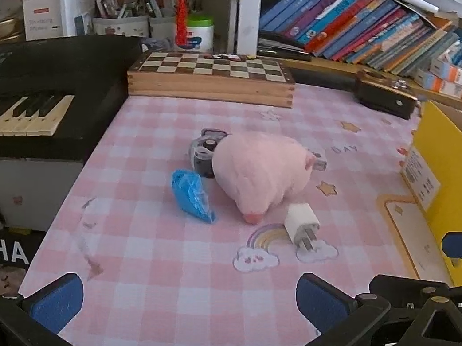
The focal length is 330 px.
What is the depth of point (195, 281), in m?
0.272
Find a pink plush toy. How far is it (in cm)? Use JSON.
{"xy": [258, 168], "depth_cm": 29.6}
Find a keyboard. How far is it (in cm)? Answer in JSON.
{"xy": [46, 99], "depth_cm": 50.5}
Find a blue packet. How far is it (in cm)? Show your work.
Pixel: (186, 184)
Edge pixels: (180, 169), (200, 218)
Span in pixels = sqrt((200 - 180)**2 + (218 - 169)**2) = 53 px
True span ~ 5.2 cm
Distance from the camera = focal length * true span / span in pixels = 330 * 5.2 / 53 = 32.4 cm
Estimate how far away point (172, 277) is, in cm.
27.5
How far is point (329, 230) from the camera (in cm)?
32.0
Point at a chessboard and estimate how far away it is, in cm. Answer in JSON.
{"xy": [191, 75], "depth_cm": 52.5}
